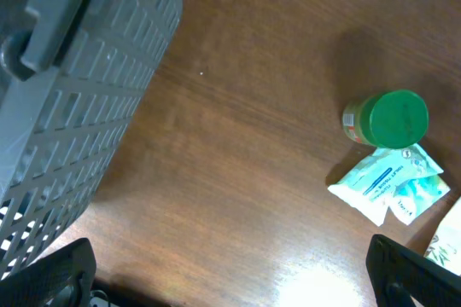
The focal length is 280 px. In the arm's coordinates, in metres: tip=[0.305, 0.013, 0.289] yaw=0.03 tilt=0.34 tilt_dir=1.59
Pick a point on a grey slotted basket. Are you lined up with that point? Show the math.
Grey slotted basket: at (56, 115)
Spot straight below the gripper: (232, 154)
Gap right in the picture ≈ -0.109 m
Gap up in the picture ≈ 0.048 m
Picture right, in the arm's axes = (cos(yaw), sin(yaw)) = (cos(0.03), sin(0.03)) = (1.000, 0.030)
Picture up, in the arm's axes = (-sin(yaw), cos(yaw)) = (-0.030, 1.000)
Move = gap right · picture right + gap up · picture up = -0.109 · (1.000, 0.030) + 0.048 · (-0.030, 1.000) = (-0.110, 0.045) m
Target = tip + move = (0.305, 0.013) + (-0.110, 0.045) = (0.195, 0.058) m
Length of the move = √((-0.110)² + 0.045²) = 0.119 m
Lined up (within 0.02 m)? 0.119 ≥ 0.02, so no
